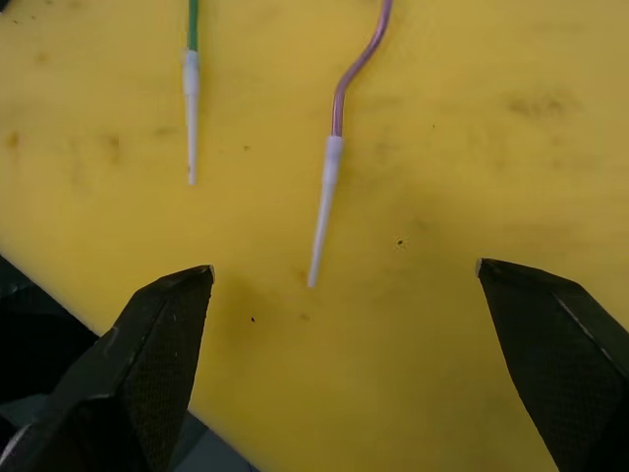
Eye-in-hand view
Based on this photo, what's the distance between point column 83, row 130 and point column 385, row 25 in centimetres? 11.3 cm
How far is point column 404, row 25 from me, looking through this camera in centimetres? 13.2 cm
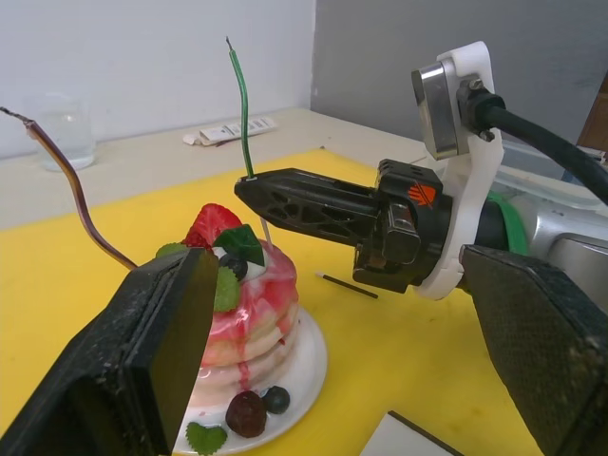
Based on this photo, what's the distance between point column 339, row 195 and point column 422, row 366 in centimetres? 12.6 cm
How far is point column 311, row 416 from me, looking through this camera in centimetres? 20.1 cm
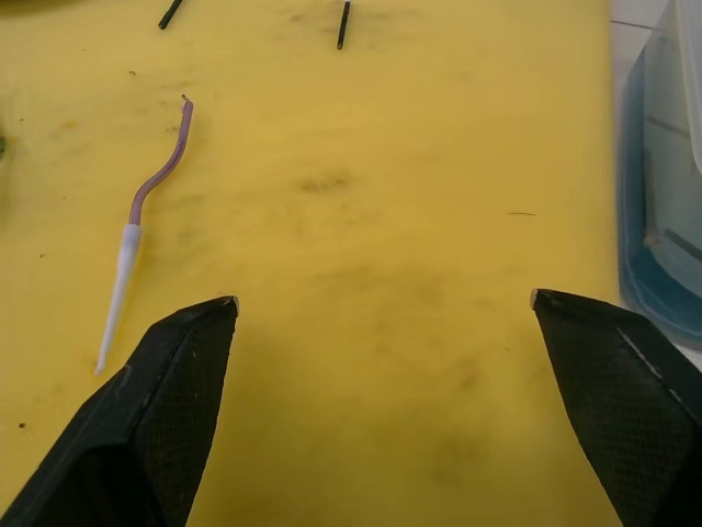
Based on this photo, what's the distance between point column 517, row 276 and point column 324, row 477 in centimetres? 8.2 cm
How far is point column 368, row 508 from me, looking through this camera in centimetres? 9.4 cm
